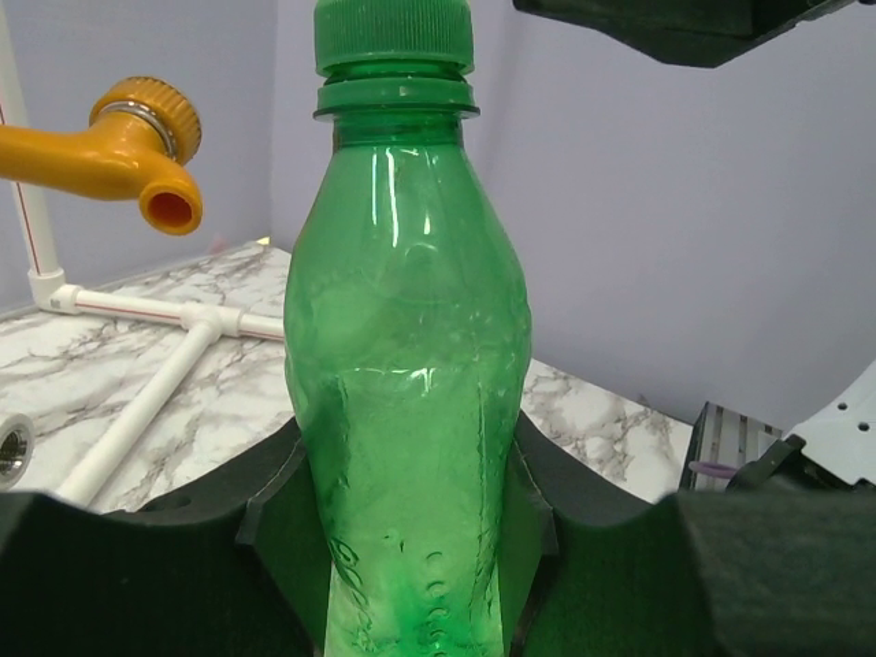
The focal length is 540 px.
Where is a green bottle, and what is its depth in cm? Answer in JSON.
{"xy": [408, 325], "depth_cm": 9.3}
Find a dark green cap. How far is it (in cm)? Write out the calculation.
Location: (357, 30)
Opposite edges: (315, 38), (472, 38)
Span in pixels = 472 - 315 = 157 px
Real span ≈ 2.8 cm
Depth = focal length * real span / span in pixels = 540 * 2.8 / 157 = 9.6 cm
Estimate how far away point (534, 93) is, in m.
0.65
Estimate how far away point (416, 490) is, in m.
0.08
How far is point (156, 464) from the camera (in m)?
0.45
